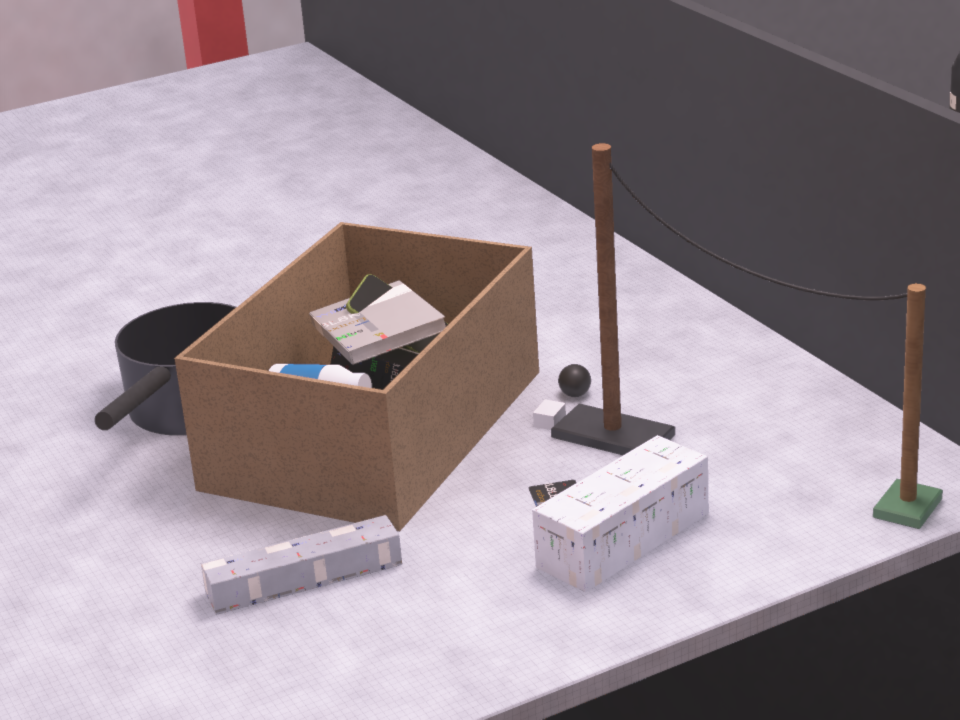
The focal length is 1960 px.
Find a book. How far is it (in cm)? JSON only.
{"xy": [378, 324], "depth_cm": 224.2}
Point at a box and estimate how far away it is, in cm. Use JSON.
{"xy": [620, 512], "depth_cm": 198.6}
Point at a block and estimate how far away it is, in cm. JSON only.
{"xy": [548, 414], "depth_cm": 227.6}
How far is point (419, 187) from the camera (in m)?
2.96
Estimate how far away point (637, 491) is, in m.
2.01
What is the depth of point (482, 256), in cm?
236.0
